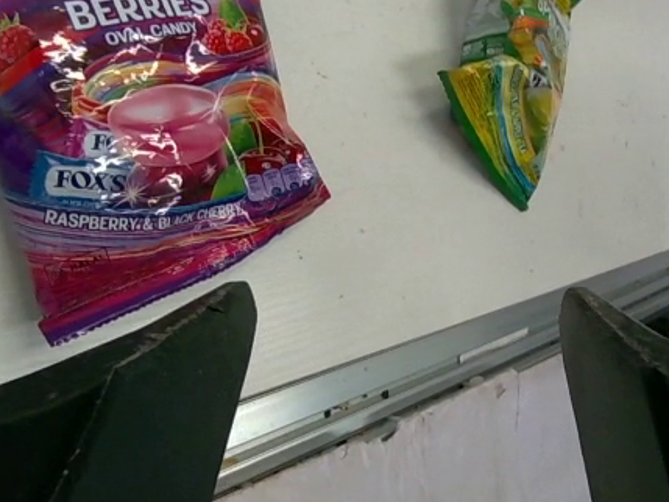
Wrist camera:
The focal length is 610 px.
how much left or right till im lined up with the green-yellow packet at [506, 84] Just about 5.0 cm to the right.
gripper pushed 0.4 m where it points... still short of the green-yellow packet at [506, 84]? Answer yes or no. No
